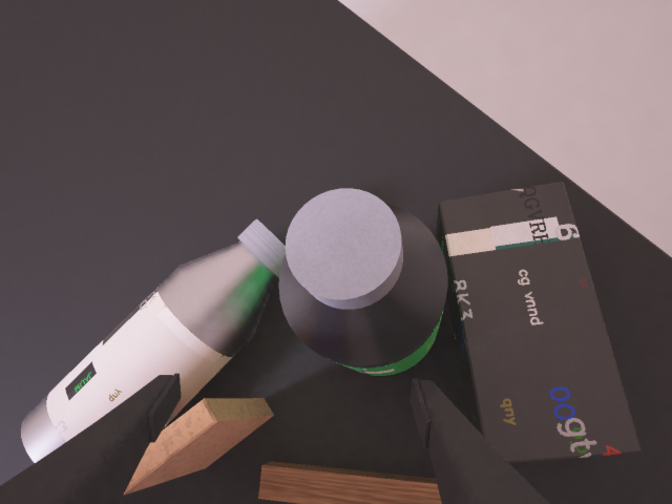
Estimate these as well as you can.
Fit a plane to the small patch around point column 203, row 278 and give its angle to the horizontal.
24°
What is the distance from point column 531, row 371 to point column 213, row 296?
13.4 cm
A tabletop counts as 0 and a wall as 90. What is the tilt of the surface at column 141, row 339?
1°
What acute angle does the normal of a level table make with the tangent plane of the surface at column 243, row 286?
46°
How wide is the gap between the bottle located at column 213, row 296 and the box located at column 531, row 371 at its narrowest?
7.0 cm
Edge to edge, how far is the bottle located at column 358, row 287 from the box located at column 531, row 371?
0.6 cm
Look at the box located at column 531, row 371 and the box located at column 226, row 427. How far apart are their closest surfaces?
9.3 cm
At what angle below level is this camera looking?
69°
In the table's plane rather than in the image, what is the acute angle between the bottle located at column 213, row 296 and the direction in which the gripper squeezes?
46°
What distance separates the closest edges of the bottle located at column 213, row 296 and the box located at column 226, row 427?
1.4 cm
